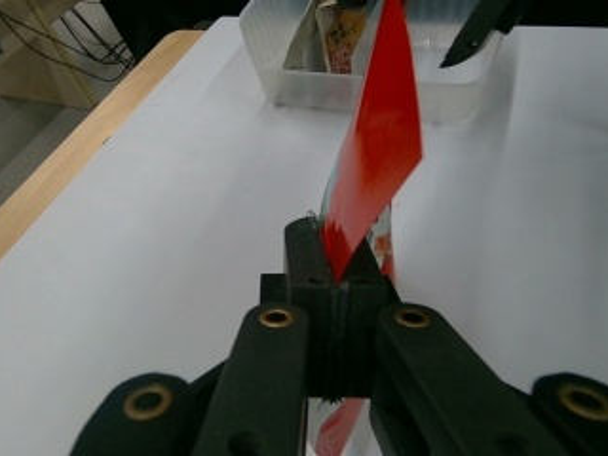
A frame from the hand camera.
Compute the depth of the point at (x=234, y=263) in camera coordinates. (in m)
About 0.330 meters

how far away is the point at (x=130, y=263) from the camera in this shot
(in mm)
About 344 millimeters

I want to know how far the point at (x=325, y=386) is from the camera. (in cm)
About 8.4 centimeters

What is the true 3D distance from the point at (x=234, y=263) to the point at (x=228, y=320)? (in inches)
About 1.9 inches

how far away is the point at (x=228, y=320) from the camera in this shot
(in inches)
About 11.9 inches

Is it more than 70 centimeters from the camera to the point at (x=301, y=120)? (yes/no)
No

